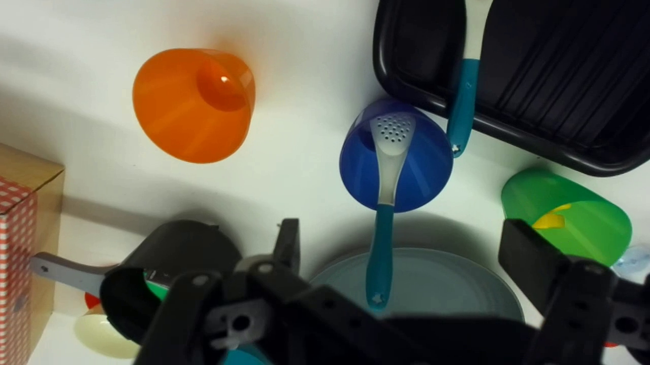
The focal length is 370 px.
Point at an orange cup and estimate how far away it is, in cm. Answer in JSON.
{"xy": [193, 106], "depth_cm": 30.6}
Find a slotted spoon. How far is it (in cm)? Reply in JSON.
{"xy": [384, 243], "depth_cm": 25.3}
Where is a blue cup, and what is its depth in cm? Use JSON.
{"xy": [426, 168], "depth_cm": 26.7}
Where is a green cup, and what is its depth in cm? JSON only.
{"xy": [599, 223], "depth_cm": 29.8}
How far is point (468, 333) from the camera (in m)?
0.09
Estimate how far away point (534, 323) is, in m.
0.43
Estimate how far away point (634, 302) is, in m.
0.11
